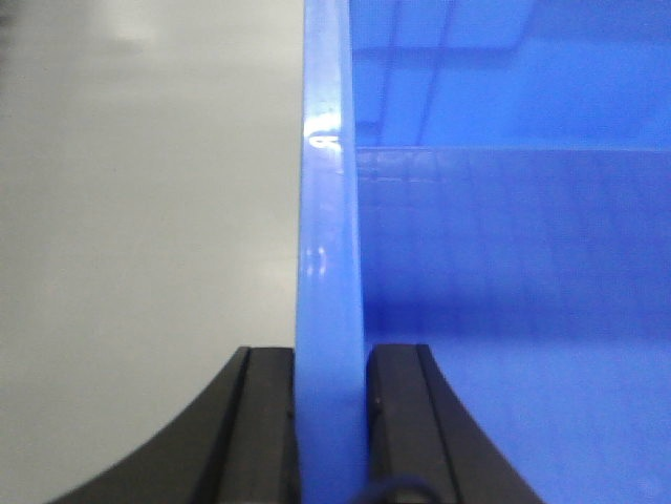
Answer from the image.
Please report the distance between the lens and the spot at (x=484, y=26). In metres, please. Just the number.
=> 0.279
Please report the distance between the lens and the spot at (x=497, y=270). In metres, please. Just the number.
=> 0.293
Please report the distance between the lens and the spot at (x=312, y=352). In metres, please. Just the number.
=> 0.108
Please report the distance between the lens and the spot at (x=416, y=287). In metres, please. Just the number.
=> 0.300
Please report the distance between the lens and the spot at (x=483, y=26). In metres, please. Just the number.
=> 0.279
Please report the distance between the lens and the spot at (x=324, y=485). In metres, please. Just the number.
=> 0.095
